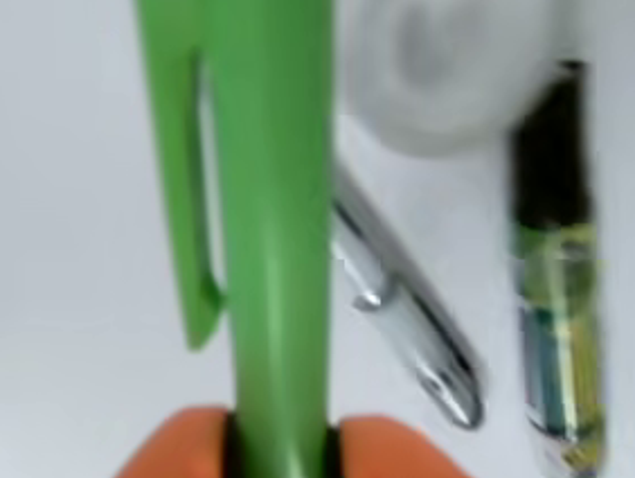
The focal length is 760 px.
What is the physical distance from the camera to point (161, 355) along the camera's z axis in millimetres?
166

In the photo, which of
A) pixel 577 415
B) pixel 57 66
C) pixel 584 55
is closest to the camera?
pixel 57 66

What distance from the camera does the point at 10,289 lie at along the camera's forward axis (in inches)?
5.77

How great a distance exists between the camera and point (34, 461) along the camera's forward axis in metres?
0.166

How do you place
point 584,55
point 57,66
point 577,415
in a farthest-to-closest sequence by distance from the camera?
point 577,415, point 584,55, point 57,66

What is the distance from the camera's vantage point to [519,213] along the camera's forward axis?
6.89 inches

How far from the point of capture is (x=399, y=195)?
0.170m

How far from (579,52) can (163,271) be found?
4.02 inches

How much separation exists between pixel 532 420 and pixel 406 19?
126 millimetres

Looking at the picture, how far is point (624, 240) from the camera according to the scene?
0.670 ft

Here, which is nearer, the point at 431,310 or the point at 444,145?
the point at 444,145

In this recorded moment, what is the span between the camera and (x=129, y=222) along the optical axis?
14.9 cm

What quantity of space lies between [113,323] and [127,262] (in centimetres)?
1.4

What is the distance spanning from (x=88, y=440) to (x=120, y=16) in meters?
0.092

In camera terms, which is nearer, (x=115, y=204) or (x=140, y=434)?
(x=115, y=204)

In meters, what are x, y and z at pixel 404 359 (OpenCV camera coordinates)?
(0.021, 0.029, 0.186)

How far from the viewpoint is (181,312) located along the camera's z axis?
0.159 meters

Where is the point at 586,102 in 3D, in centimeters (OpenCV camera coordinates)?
(5.7, -2.9, 16.0)

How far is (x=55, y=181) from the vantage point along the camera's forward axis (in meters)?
0.140

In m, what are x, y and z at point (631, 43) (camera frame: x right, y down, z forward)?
(0.071, -0.044, 0.173)

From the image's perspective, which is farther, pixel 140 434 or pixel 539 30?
pixel 140 434

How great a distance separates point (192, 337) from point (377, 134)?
2.37 inches

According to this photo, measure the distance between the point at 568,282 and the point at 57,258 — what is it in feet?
0.369
